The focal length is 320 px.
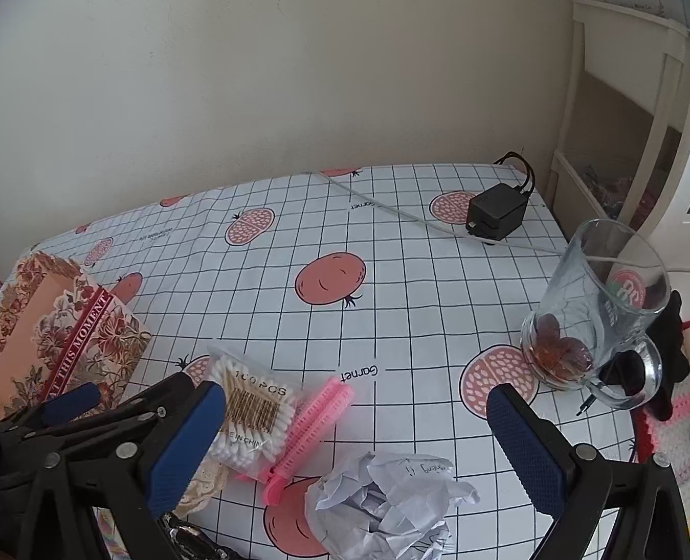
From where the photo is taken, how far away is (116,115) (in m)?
0.433

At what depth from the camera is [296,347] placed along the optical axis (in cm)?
26.2

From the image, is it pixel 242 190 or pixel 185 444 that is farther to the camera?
pixel 242 190

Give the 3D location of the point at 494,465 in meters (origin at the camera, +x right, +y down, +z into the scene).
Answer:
(0.104, 0.131, 0.174)

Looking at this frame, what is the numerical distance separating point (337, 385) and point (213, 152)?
1.566 ft

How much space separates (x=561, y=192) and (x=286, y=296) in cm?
48.6

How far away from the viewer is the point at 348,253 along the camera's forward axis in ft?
1.065

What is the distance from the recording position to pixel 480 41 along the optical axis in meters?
0.305

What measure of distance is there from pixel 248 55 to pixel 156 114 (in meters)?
0.215

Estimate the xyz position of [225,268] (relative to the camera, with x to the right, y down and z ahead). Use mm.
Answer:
(-137, -13, 341)

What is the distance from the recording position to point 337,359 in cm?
25.0

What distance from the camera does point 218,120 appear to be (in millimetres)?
453

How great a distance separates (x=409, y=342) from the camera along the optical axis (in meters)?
0.250

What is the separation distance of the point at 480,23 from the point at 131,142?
2.117ft

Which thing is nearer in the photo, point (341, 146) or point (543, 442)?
point (543, 442)

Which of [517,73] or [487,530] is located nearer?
[487,530]

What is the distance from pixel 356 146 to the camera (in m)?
0.472

